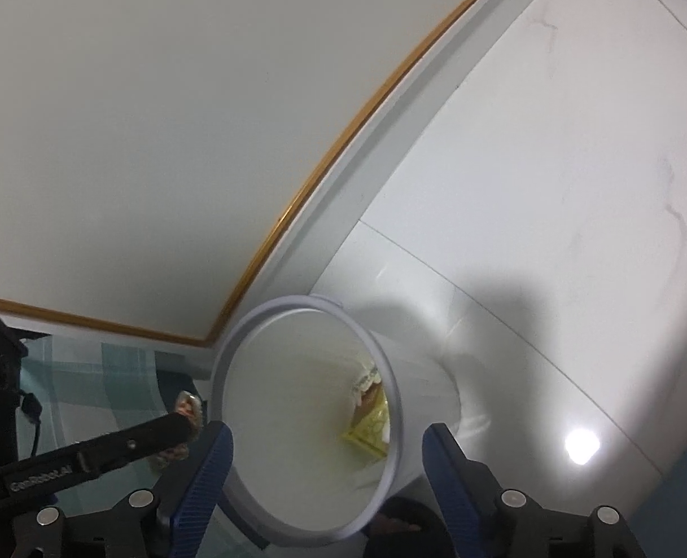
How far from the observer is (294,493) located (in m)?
0.300

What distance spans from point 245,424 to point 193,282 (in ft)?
0.656

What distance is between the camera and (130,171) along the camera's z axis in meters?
0.294

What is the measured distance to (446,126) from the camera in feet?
1.656

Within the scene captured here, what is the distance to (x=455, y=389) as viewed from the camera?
0.390m

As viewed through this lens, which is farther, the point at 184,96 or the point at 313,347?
the point at 313,347

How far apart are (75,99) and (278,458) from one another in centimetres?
41.9

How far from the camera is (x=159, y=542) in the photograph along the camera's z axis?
5.2cm

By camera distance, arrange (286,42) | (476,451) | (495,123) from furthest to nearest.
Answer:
(495,123), (476,451), (286,42)

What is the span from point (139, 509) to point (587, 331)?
412mm

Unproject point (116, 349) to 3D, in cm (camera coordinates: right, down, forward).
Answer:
(-31.6, 8.7, 40.2)

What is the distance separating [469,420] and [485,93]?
0.490 meters

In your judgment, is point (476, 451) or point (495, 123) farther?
point (495, 123)

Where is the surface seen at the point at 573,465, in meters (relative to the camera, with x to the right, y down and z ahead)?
(0.260, 0.192, 0.282)

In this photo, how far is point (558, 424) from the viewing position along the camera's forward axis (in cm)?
30.9

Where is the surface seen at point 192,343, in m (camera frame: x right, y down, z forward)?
(-0.220, 0.089, 0.468)

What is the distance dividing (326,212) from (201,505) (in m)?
0.457

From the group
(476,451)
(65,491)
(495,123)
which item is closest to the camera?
(65,491)

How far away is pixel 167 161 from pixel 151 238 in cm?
9.2

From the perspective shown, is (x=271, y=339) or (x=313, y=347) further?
(x=313, y=347)

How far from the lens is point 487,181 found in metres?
0.441

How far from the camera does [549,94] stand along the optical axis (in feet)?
1.334

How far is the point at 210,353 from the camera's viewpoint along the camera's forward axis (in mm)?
494
